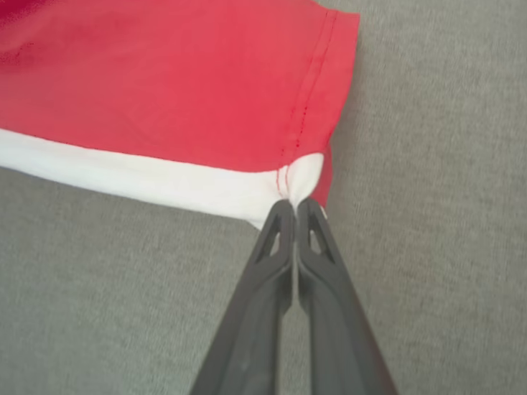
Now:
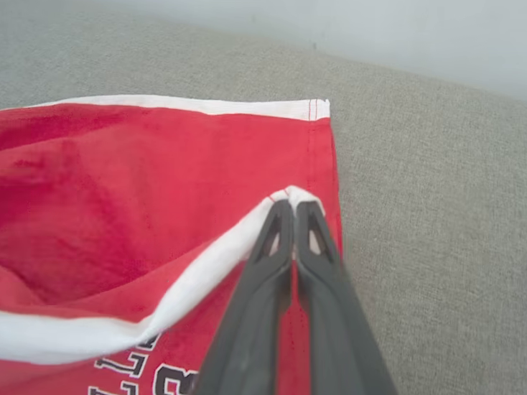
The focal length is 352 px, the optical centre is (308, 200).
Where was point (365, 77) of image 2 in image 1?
out of view
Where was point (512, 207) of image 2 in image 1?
out of view
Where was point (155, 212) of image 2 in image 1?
out of view
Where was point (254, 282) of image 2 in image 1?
on the gripper
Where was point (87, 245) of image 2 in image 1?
[104, 22]
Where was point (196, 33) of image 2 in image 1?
out of view
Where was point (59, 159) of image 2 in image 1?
out of view
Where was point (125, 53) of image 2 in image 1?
out of view
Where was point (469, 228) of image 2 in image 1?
out of view
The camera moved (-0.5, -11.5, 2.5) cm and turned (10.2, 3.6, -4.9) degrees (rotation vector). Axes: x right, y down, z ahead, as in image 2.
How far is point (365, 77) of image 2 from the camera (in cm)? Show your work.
Match in image 1: out of view, so can't triangulate
Depth by eye ≈ 32.6 cm
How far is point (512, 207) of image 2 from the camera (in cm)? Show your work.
Match in image 1: out of view, so can't triangulate
Depth by eye ≈ 23.9 cm
